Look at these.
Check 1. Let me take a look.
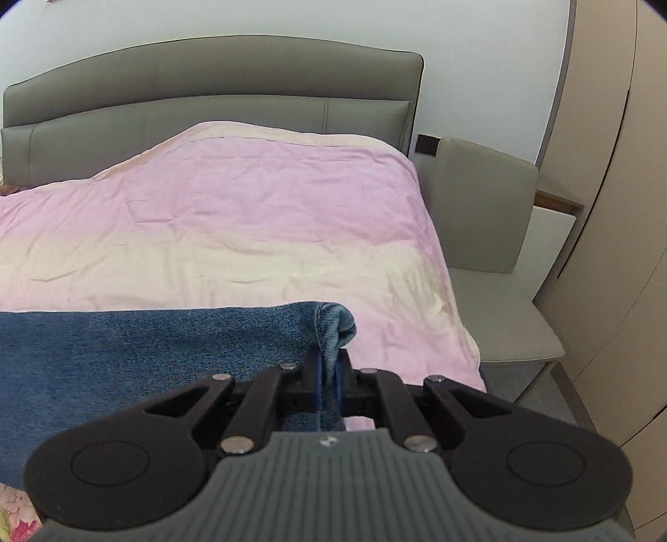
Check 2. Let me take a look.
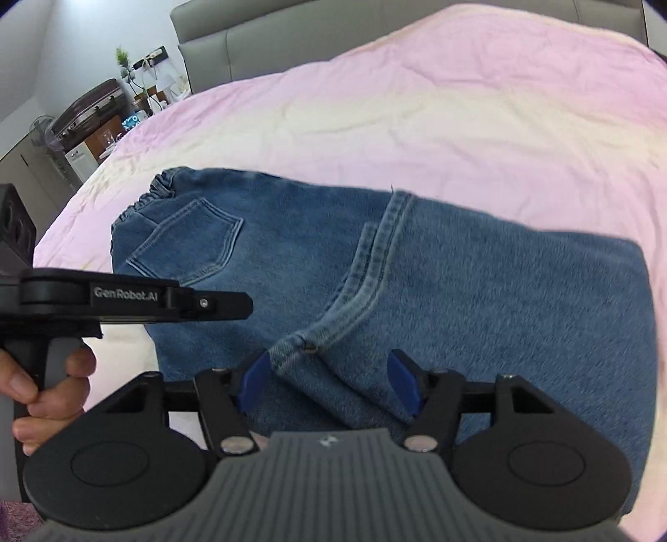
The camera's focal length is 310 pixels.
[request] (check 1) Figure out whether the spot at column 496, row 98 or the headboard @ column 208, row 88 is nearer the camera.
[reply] the headboard @ column 208, row 88
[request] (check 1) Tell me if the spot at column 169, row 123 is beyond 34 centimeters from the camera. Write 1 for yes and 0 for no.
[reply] 1
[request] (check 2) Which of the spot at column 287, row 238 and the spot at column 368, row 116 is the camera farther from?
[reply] the spot at column 368, row 116
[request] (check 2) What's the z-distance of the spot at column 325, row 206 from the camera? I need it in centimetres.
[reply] 32.4 centimeters
